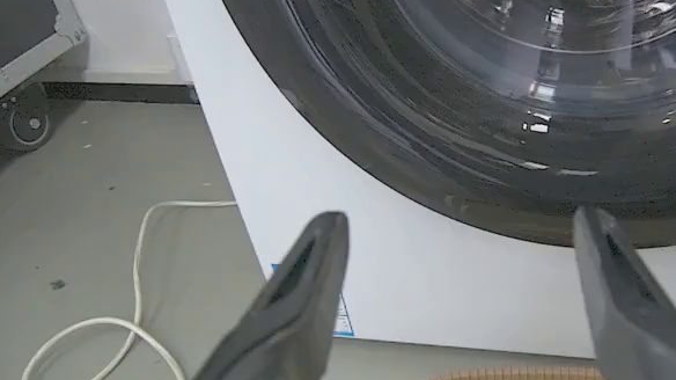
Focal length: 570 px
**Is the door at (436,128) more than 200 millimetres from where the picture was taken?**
yes

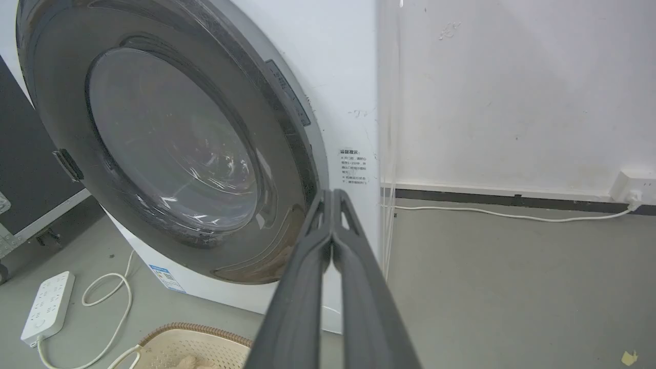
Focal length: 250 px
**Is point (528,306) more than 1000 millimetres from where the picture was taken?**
no

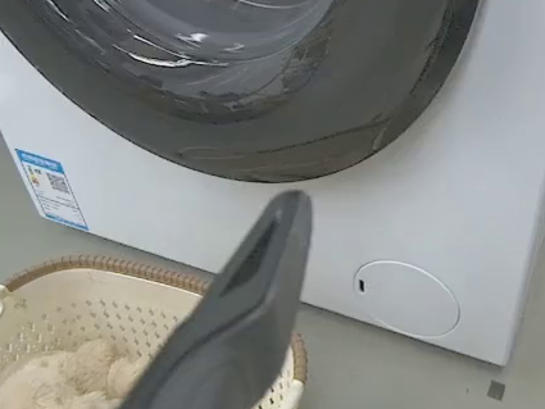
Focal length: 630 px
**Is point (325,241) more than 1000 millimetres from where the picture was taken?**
no

